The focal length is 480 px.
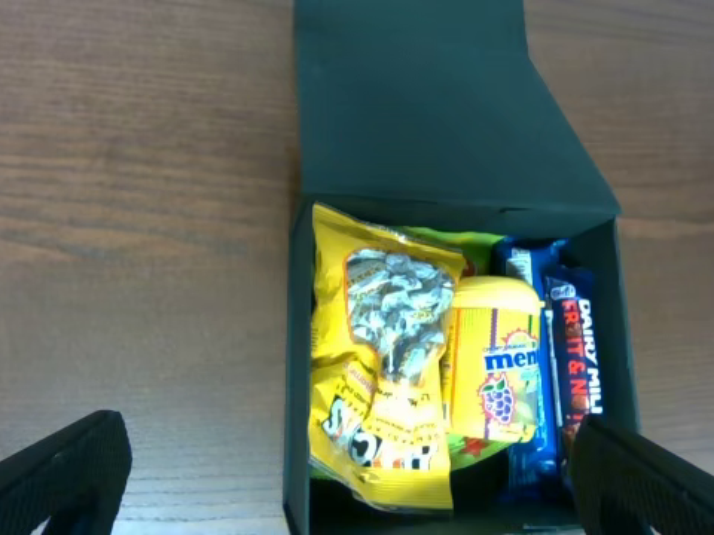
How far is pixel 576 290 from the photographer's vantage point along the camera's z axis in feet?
0.991

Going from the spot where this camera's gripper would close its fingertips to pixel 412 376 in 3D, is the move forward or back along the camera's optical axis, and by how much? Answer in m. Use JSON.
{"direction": "forward", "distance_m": 0.171}

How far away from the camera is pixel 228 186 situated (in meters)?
0.335

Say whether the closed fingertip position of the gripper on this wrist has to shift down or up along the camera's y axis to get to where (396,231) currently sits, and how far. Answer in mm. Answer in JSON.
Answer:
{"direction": "up", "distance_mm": 56}

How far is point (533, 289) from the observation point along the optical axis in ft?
0.963

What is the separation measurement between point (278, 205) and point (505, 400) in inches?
7.64

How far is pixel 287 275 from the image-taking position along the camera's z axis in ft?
1.086

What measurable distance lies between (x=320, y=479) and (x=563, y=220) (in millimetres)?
213

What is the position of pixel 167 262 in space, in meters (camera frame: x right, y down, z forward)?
(-0.125, -0.003, 0.316)

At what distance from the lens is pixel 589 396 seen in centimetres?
28.6

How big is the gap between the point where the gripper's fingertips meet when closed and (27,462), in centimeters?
5.3

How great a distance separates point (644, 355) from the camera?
379 millimetres

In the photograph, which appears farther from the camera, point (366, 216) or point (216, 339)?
point (216, 339)

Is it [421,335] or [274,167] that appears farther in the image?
[274,167]

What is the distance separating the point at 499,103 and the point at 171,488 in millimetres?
339

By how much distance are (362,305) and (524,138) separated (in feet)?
0.548

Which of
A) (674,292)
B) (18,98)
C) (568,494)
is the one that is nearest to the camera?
(568,494)

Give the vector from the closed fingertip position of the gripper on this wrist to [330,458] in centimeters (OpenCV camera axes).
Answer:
(-1.0, 5.9, 14.0)

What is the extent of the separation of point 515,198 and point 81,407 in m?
0.289

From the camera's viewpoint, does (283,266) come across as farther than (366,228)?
Yes

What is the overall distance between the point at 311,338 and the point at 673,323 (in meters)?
0.313

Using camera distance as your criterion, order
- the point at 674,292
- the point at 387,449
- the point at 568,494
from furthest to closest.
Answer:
the point at 674,292
the point at 568,494
the point at 387,449

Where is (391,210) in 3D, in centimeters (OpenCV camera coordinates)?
(2.0, -3.3, 28.2)

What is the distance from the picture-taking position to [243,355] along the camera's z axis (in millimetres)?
314

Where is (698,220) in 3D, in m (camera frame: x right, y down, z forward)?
(0.294, -0.040, 0.419)

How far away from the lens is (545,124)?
0.346m

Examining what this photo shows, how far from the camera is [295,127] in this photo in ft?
1.167
